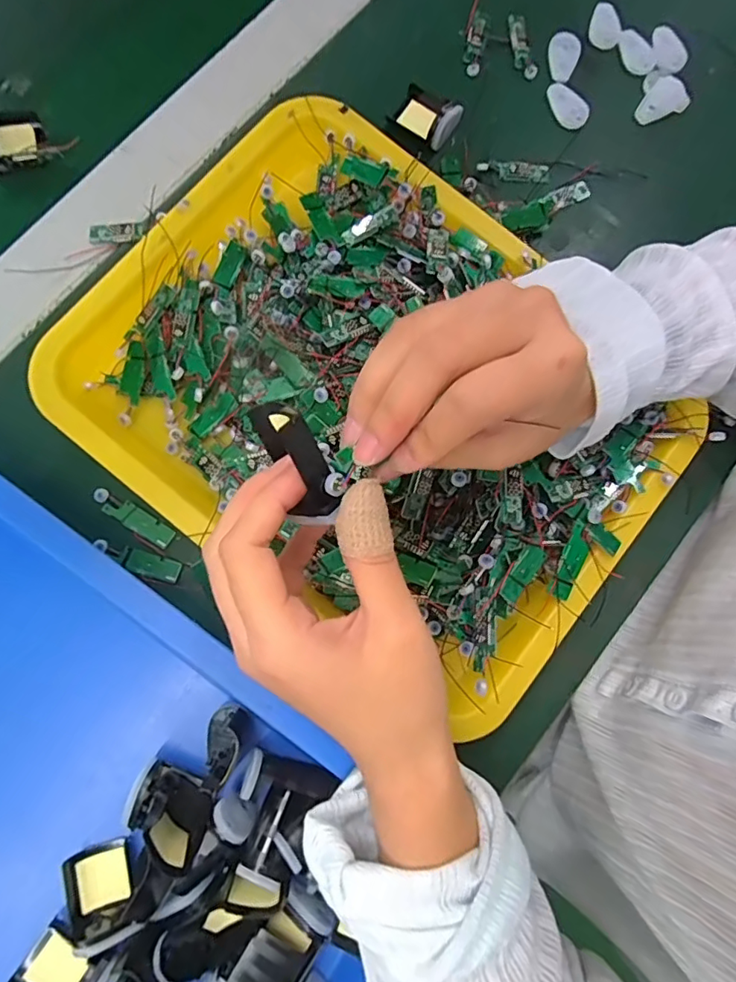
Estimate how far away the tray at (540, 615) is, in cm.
30.6
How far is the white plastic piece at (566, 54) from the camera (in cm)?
37.6
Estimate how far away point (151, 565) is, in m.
0.305
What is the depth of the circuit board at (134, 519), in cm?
31.1
